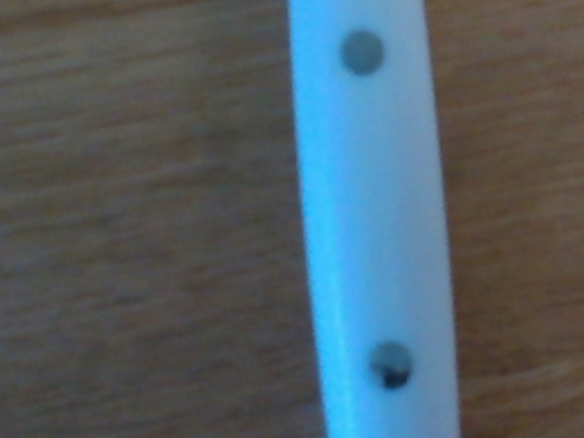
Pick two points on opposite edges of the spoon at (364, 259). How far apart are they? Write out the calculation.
Physical size ≈ 1.5 cm
Opposite edges: (305, 264), (449, 252)
Apparent size = √((449 - 305)² + (264 - 252)²) = 144 px
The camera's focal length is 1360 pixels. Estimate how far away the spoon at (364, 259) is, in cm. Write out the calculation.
Distance = focal length · physical size / apparent size = 1360 · 1.5 / 144 = 14.2 cm
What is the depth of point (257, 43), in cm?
16.1
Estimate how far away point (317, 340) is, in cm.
14.6
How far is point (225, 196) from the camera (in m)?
0.158
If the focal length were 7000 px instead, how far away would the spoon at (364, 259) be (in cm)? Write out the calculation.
Distance = focal length · physical size / apparent size = 7000 · 1.5 / 144 = 72.9 cm
